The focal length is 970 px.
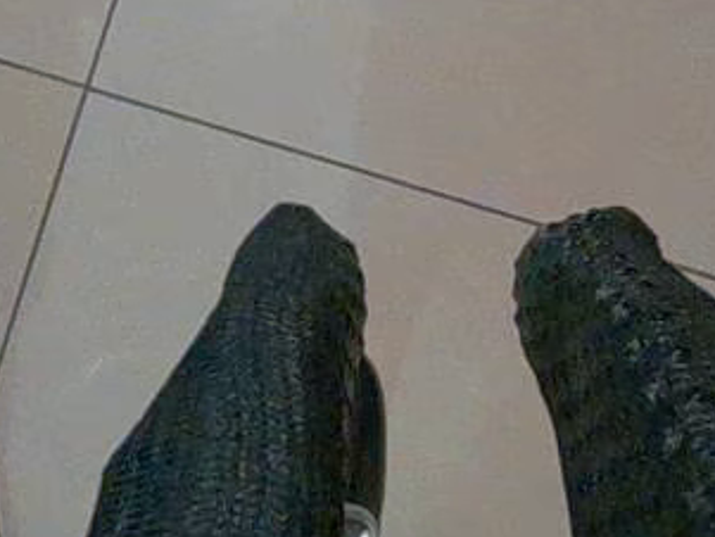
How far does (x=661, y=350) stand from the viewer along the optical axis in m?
0.07

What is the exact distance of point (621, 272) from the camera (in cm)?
8.5

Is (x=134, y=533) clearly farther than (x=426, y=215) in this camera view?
No

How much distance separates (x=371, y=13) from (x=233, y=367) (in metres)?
0.61

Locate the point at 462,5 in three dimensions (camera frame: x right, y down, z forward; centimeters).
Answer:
(7.2, -18.1, 65.3)

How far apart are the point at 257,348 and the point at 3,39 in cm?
66.2

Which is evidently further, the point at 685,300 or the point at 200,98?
the point at 200,98

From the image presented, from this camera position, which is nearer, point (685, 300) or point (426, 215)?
point (685, 300)

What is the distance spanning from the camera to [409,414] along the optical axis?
0.66 m

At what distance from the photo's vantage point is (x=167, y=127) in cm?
66.2

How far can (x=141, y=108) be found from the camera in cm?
66.2

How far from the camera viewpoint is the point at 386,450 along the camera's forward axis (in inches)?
25.85

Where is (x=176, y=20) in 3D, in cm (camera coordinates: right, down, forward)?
(-12.6, -17.3, 66.0)

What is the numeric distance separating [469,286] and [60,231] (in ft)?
0.93

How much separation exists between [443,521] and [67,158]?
35.5 cm

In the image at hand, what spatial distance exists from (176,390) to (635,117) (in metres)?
0.62

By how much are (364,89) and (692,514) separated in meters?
0.61

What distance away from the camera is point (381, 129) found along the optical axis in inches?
25.90

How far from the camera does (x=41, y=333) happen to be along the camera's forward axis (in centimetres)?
66.7

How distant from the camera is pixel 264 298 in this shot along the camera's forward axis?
0.252ft

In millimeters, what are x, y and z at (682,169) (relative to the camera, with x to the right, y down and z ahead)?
(223, -68, 654)
